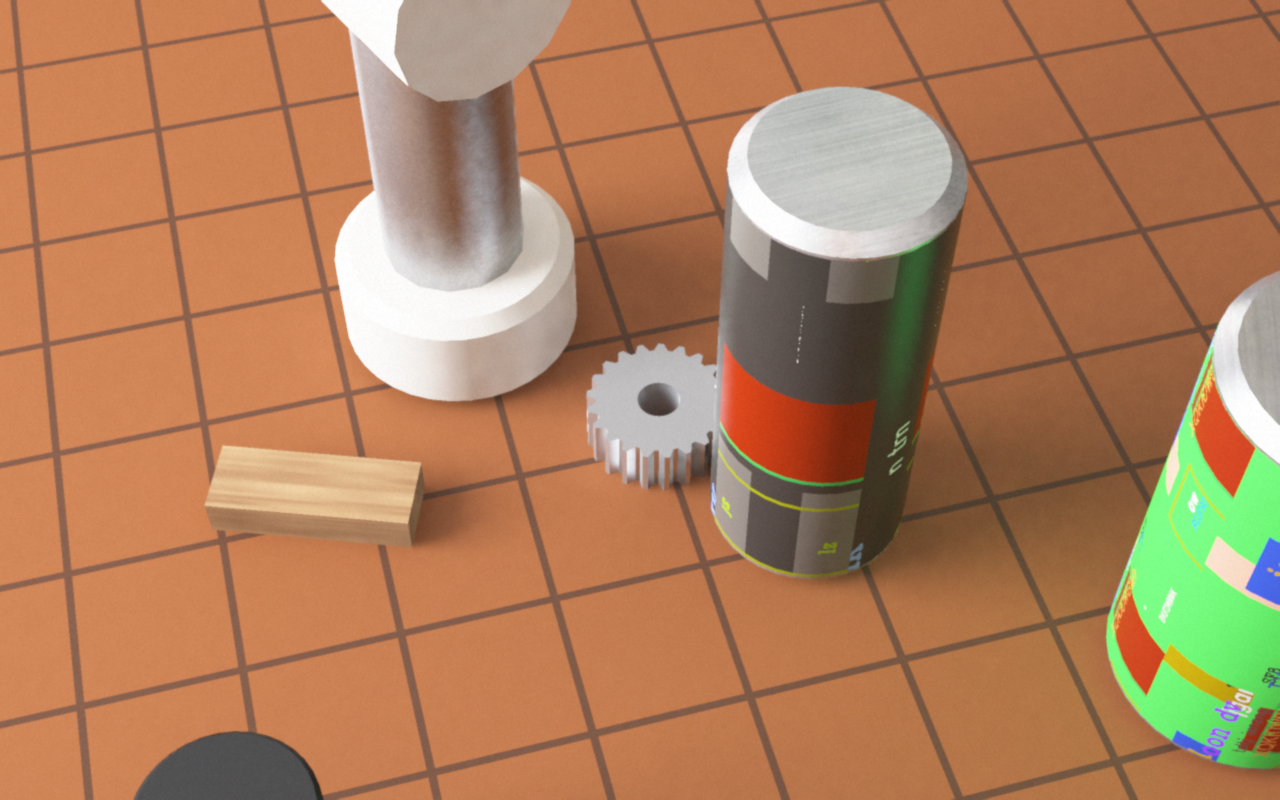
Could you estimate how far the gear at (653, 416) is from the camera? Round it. 0.51 meters
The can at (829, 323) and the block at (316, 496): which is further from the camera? the block
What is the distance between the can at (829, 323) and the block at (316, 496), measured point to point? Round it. 0.16 meters
